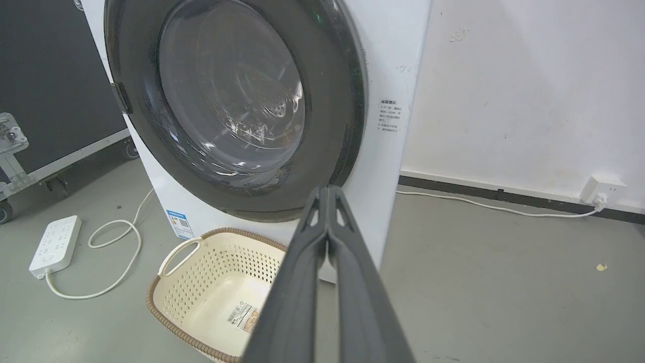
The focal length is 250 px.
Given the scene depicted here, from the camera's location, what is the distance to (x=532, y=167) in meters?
0.826

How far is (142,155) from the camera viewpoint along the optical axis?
0.598 metres

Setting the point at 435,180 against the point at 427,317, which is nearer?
the point at 427,317

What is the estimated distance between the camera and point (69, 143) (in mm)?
940

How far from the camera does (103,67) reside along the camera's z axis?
3.277ft

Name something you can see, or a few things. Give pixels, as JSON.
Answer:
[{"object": "wall socket", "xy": [602, 189]}]

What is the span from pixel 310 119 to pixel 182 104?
0.302m

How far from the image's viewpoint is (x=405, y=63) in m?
0.315

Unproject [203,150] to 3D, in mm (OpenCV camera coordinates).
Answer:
(-252, -65, 527)

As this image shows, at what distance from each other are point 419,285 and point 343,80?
0.577 metres

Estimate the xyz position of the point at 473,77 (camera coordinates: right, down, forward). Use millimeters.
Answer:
(472, -322, 756)

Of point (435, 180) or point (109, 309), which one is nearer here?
point (109, 309)

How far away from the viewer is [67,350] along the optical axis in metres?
0.516

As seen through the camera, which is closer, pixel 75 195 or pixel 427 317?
pixel 427 317

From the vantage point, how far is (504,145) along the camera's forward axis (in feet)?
2.688

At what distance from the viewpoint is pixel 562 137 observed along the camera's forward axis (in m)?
0.755

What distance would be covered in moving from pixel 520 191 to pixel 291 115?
0.888 meters

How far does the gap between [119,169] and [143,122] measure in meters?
0.937
